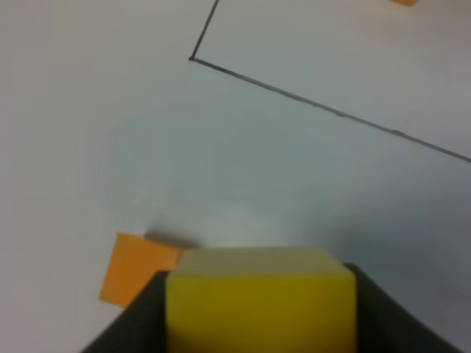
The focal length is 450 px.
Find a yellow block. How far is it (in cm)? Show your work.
Position in the image: (257, 299)
Edges: (166, 300), (355, 300)
Span in the image = 355 − 166 = 189 px
True span ≈ 3.9 cm
Distance = focal length × true span ÷ span in the image = 450 × 3.9 ÷ 189 = 9.3 cm
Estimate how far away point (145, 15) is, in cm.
33.5
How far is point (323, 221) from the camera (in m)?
0.282
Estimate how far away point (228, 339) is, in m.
0.091
